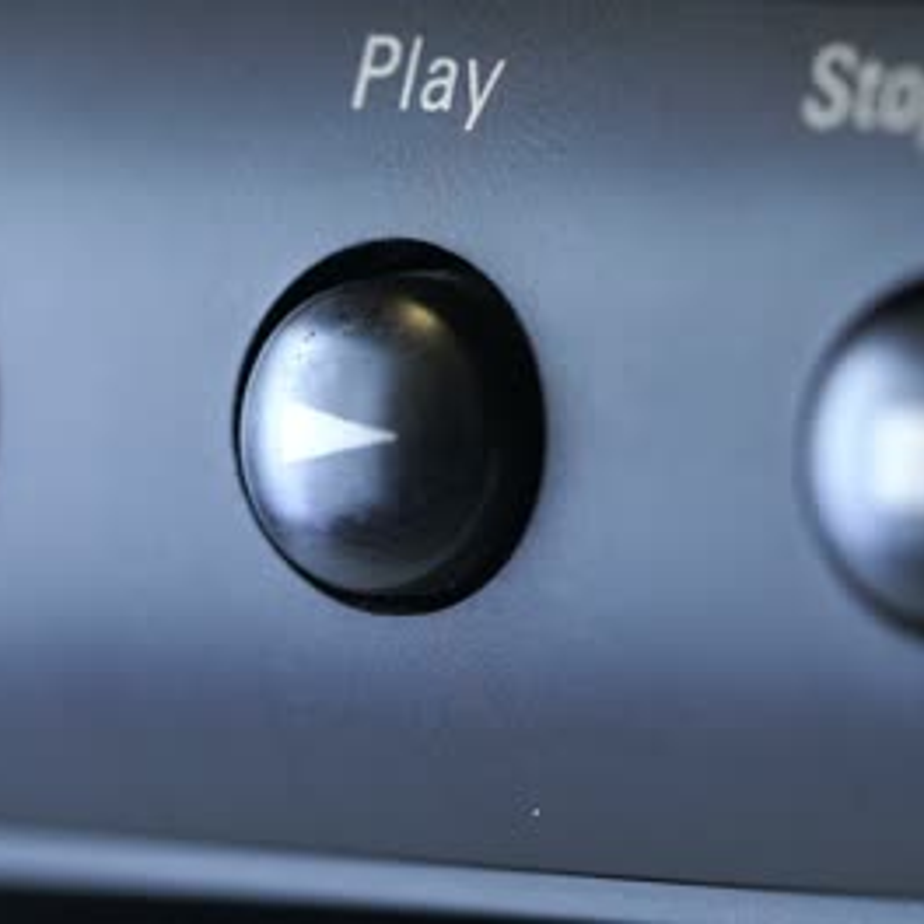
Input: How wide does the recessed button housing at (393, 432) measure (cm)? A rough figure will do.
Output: 1 centimetre.
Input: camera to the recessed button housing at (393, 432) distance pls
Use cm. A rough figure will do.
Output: 10 centimetres.
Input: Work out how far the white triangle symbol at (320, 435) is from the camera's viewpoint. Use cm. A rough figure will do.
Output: 11 centimetres.
